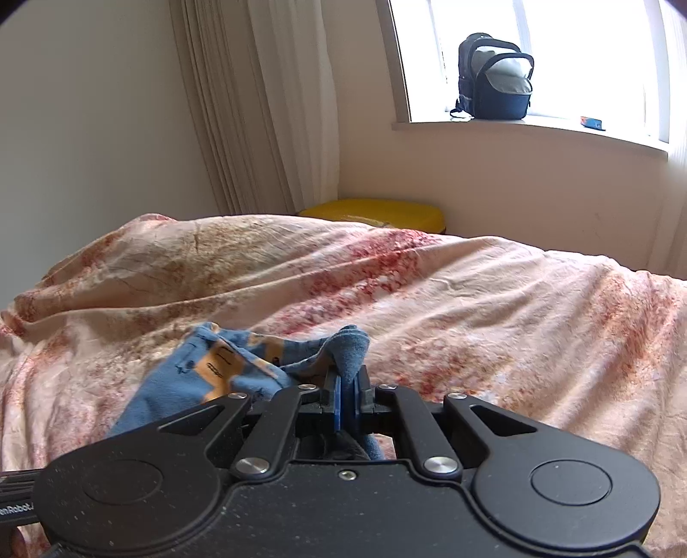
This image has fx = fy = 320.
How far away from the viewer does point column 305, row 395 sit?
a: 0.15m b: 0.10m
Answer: b
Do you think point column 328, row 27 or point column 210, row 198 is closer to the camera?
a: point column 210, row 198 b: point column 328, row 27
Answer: b
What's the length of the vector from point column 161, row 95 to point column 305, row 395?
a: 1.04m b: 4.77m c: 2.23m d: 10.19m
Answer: c
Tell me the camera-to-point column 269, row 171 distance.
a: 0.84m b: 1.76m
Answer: b
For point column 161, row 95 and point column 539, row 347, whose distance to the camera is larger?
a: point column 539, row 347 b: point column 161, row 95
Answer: b
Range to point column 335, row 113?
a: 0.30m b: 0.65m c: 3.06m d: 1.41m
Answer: d
